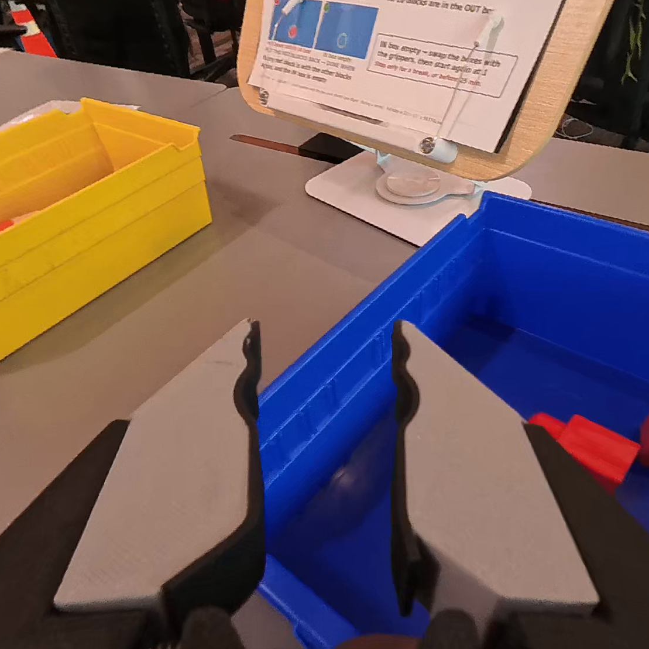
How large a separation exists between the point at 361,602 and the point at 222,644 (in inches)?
8.89

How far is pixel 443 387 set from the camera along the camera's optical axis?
4.02 inches

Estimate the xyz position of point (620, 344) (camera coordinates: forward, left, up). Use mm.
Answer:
(334, -211, -17)

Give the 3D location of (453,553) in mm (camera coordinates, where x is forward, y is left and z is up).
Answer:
(65, -19, -34)

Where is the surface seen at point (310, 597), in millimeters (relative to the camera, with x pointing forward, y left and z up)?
(205, 6, -127)

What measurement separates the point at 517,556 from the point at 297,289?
398mm

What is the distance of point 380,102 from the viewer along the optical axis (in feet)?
1.35

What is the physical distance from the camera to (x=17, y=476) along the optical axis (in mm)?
330

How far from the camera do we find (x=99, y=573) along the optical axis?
2.44 inches

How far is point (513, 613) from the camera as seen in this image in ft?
0.19

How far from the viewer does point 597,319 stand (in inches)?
13.20

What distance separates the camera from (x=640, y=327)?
319 millimetres

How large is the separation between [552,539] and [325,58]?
46.7 cm

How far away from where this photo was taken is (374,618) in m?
0.24

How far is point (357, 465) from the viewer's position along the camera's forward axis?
12.09 inches
